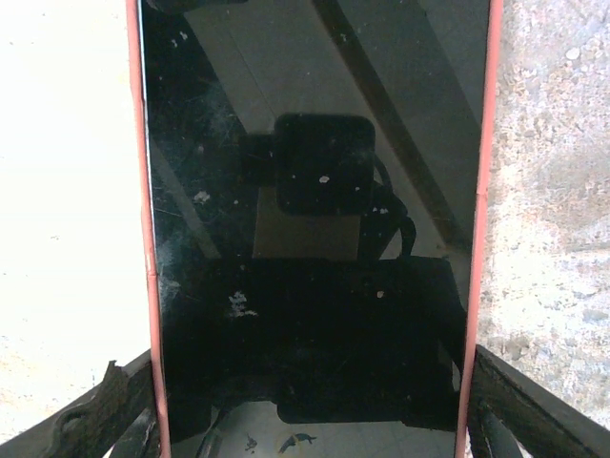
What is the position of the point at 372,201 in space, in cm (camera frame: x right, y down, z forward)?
(1.4, -0.6, 8.3)

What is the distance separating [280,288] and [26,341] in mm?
70

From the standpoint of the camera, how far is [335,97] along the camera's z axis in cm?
7.9

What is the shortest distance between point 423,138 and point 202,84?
4.9 cm

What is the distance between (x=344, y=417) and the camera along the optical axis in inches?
3.55

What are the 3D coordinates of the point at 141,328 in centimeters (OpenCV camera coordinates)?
(-4.3, 2.5, 9.5)

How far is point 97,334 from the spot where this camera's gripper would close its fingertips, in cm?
5.7

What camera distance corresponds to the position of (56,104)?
85 mm

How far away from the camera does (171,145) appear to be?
8.1 centimetres

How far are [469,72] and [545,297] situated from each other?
0.06 m

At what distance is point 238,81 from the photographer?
3.10 inches

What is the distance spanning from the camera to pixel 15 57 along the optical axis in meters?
0.08

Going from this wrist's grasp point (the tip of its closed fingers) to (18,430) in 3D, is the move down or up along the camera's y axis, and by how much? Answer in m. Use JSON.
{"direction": "down", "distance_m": 0.020}

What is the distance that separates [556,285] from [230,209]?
82mm

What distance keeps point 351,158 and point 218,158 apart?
29 millimetres

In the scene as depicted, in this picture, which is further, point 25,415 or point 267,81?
point 25,415

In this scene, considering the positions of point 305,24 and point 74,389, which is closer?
point 305,24

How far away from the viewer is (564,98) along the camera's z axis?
0.09 m

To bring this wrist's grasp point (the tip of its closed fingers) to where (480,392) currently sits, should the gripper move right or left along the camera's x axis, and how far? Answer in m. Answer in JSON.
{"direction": "right", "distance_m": 0.037}

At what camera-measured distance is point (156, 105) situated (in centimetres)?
7.9

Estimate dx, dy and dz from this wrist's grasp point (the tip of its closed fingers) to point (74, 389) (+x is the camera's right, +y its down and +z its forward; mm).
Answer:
(-65, 8, 4)

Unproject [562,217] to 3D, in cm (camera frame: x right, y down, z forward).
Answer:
(6.1, -0.3, 8.9)

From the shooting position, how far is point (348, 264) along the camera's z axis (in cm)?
8.5

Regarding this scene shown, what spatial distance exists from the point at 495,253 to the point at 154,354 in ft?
0.28
